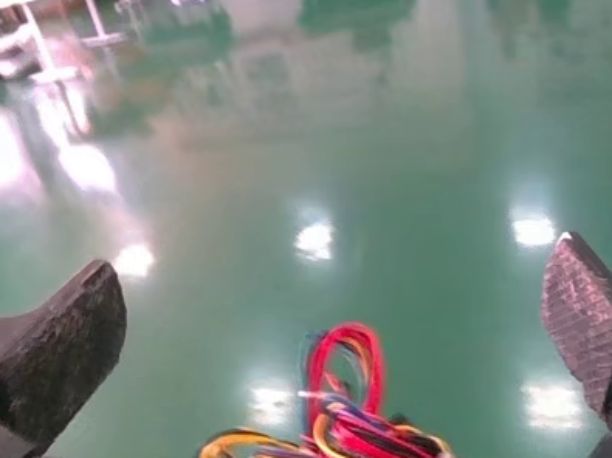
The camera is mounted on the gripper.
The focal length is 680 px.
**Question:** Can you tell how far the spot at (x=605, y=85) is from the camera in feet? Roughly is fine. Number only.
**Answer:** 8

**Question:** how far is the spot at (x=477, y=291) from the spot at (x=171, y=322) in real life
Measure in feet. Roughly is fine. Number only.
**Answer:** 3

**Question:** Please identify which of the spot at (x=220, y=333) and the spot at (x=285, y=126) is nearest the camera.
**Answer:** spot at (x=220, y=333)

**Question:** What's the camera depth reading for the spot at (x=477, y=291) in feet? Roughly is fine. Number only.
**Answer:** 6

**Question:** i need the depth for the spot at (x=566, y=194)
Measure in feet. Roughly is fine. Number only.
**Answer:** 7

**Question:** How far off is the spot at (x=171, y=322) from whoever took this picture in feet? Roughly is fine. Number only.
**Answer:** 6

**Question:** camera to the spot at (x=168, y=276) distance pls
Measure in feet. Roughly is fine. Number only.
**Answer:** 7

